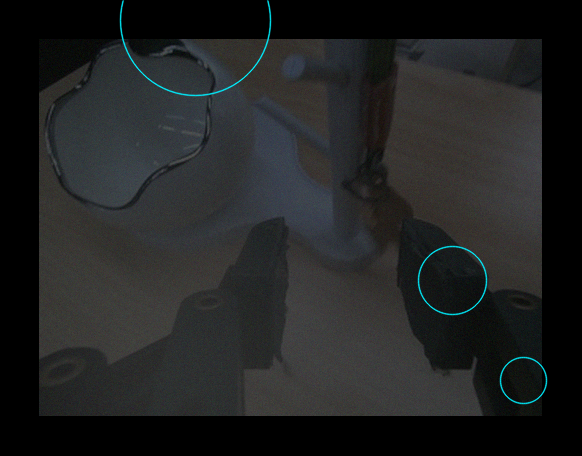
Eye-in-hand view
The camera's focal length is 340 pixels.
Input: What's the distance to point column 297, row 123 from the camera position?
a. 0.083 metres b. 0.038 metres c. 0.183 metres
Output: c
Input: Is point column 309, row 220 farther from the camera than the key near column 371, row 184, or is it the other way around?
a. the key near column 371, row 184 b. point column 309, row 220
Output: b
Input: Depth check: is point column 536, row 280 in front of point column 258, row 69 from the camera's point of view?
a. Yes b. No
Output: a
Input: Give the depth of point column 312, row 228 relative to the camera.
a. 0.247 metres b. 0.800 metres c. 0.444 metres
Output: a
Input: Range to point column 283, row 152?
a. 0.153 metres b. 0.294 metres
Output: b
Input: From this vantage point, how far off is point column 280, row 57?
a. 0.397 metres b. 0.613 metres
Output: a
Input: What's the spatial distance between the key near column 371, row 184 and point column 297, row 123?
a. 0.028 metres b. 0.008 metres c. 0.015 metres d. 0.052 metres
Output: d
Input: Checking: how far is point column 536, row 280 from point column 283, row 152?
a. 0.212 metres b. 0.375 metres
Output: a
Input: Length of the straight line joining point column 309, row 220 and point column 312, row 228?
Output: 0.007 metres
